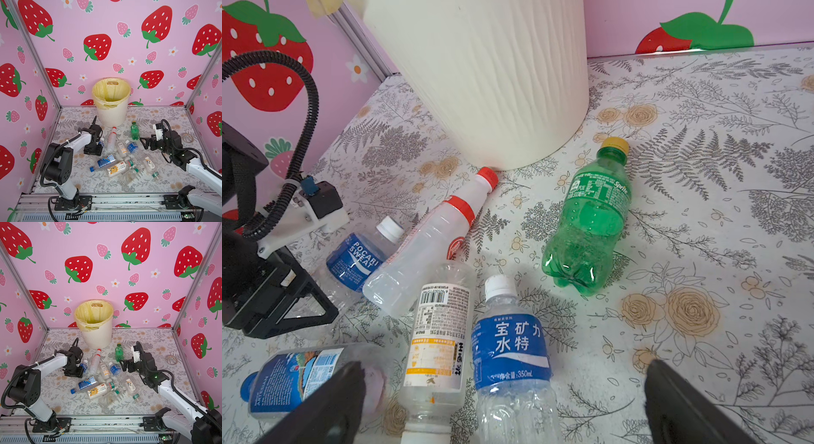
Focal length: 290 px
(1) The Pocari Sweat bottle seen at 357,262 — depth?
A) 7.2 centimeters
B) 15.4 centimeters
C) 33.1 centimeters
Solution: C
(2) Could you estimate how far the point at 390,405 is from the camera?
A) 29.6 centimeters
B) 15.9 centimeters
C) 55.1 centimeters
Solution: A
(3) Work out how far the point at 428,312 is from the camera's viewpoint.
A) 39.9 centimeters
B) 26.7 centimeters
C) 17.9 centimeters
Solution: B
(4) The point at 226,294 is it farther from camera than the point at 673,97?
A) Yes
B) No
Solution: B
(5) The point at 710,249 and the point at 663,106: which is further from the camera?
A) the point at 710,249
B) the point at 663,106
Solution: B
